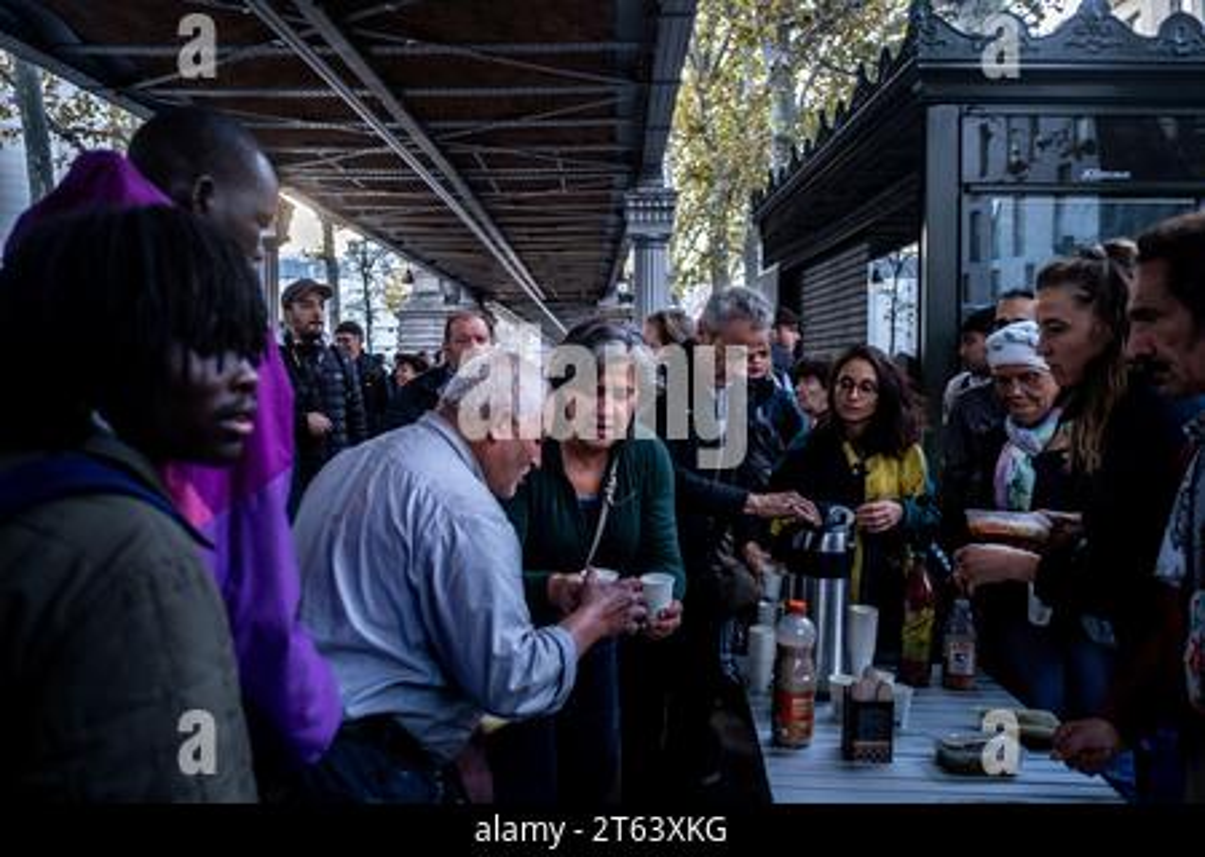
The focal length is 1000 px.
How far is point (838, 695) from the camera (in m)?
2.488
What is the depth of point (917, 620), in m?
2.754
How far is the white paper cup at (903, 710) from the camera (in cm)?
241.8
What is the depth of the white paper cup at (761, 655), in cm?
272.3
